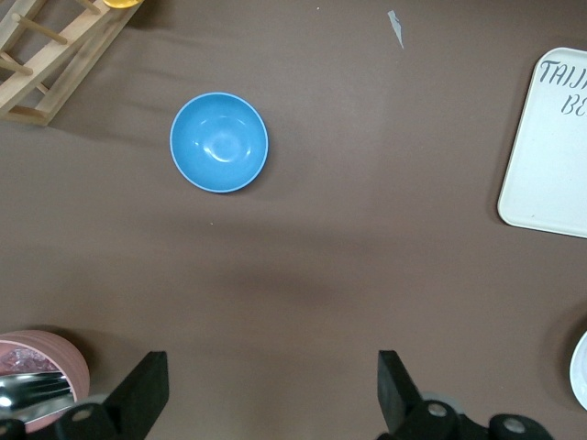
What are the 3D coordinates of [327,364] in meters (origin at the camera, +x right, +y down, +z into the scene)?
(0.054, 0.241, 0.608)

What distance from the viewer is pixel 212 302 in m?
0.585

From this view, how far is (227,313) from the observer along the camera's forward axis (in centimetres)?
58.9

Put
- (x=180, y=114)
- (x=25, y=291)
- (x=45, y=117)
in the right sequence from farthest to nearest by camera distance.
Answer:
(x=25, y=291)
(x=45, y=117)
(x=180, y=114)

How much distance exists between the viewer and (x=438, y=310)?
0.590 metres

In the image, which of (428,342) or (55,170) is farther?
(428,342)

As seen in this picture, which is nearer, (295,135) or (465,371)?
(295,135)

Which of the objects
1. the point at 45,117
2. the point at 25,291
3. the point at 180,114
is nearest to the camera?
the point at 180,114

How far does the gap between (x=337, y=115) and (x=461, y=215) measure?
0.825ft

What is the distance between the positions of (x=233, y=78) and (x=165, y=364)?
1.507 feet

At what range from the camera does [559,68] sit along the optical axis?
516 mm

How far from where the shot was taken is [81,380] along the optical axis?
21.43 inches

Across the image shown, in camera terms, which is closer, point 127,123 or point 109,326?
point 127,123

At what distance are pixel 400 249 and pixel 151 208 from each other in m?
0.399

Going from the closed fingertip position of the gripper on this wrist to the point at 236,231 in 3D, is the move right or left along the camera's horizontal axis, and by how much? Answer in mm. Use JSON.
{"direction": "left", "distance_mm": 85}

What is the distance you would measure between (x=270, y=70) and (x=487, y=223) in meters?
0.412

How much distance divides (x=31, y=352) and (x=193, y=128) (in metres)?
0.446

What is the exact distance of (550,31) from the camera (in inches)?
20.09

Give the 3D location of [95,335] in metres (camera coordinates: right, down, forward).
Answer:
(-0.339, 0.189, 0.595)

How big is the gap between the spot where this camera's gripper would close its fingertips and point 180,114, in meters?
0.406

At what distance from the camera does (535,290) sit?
0.584 metres

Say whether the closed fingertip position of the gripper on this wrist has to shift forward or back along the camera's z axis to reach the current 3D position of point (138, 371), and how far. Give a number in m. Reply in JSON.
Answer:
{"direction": "back", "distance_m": 0.035}

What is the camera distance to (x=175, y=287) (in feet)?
1.903

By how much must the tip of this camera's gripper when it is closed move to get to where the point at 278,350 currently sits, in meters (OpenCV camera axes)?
(-0.020, 0.153, 0.438)

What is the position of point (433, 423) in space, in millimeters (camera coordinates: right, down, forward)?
(38, 55, 97)

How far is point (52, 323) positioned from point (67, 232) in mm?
162

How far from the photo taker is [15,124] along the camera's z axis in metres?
0.530
